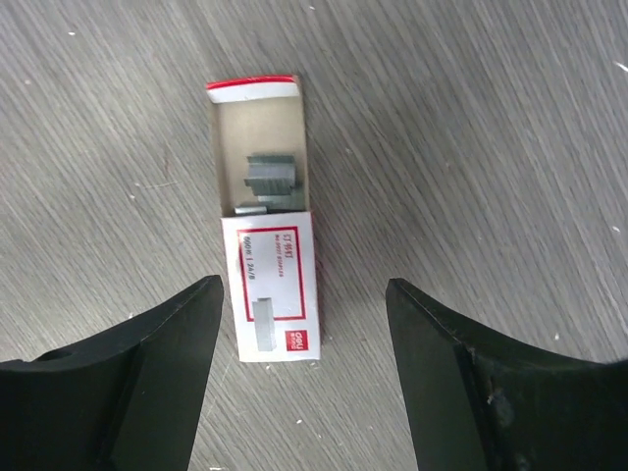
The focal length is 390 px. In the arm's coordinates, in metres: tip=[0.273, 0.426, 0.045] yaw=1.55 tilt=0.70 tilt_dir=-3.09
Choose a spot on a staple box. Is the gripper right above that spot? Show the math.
Staple box: pixel (263, 221)
Spot straight below the gripper: (306, 273)
Error right in the image: about -0.017 m
Error up in the image: about 0.023 m
Image right, in the arm's axes = (cos(yaw), sin(yaw)) = (cos(1.55), sin(1.55)) = (0.021, 1.000)
Image up, in the arm's axes = (-sin(yaw), cos(yaw)) = (-1.000, 0.021)
Move = error right * image right + error up * image up = -0.017 * (0.021, 1.000) + 0.023 * (-1.000, 0.021) = (-0.023, -0.017) m
Goal = tip + move = (0.273, 0.426) + (-0.023, -0.017) = (0.250, 0.409) m
Length of the move = sqrt((-0.023)^2 + (-0.017)^2) = 0.029 m
Lined up (within 0.02 m)? 0.029 >= 0.02, so no
